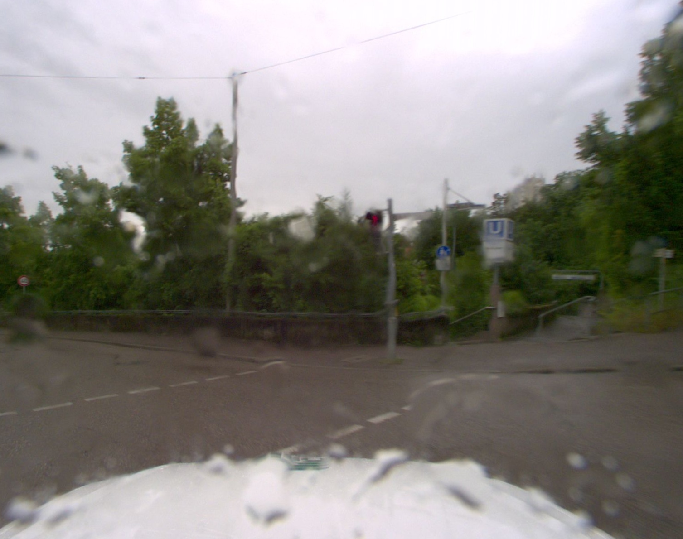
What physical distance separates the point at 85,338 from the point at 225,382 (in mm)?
12957

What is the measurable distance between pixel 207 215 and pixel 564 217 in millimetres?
54680

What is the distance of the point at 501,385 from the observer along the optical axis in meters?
6.95

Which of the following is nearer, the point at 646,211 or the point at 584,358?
the point at 584,358

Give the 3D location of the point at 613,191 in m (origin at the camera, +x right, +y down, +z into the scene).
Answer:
(9.82, -2.78, 17.93)

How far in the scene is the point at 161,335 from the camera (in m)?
16.7

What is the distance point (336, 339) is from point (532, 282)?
3651 cm

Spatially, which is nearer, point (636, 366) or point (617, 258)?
point (636, 366)

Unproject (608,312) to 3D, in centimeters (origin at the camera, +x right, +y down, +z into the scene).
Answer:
(768, 130, 1410)

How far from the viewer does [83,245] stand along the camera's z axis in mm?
22149

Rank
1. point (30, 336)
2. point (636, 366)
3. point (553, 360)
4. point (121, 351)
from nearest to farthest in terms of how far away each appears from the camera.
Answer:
point (636, 366), point (553, 360), point (121, 351), point (30, 336)

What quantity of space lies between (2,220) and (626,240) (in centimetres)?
3475

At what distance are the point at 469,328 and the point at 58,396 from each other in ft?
47.0

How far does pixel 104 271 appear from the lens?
23.0 meters

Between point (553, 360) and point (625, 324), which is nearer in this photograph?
point (553, 360)

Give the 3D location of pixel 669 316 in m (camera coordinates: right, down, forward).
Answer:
(8.55, 1.28, 12.94)

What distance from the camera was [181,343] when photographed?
528 inches

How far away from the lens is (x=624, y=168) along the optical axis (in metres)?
16.3

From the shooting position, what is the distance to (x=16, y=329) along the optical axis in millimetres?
23862

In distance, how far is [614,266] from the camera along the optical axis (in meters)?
14.4

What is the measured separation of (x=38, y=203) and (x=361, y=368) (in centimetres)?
2236

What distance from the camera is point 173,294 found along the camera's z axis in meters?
17.8

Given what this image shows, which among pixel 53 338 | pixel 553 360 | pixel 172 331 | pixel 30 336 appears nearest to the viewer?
pixel 553 360
